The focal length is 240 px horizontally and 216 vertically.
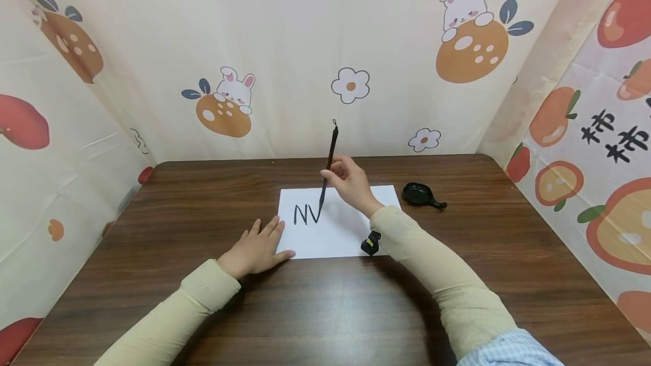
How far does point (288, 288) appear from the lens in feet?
1.449

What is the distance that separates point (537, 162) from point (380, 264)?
457 millimetres

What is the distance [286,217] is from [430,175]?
404mm

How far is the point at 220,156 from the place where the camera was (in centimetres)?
69.6

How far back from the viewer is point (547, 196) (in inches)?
20.96

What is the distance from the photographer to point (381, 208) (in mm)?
420

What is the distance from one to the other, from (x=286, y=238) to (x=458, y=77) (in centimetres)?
55.7

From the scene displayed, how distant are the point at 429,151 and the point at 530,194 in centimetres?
26.9

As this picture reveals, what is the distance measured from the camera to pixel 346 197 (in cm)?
44.6

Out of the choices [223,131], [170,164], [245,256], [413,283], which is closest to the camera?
[245,256]

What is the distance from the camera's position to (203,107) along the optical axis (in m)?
0.565

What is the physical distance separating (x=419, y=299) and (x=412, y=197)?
10.05 inches

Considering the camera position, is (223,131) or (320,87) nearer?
(320,87)

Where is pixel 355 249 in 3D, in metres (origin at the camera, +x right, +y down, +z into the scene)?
(0.064, 0.156, 0.500)

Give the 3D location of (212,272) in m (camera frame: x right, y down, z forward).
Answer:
(-0.168, 0.147, 0.352)

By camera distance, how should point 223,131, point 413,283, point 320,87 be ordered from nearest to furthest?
point 413,283 < point 320,87 < point 223,131

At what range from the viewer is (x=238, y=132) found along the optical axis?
0.618 m

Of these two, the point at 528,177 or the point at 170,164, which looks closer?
the point at 528,177

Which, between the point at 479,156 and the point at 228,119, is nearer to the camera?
the point at 228,119

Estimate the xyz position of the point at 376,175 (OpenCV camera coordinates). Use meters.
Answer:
(0.142, -0.024, 0.663)

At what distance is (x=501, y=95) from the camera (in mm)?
578

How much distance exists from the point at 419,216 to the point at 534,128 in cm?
34.7

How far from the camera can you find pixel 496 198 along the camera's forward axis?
0.600 meters
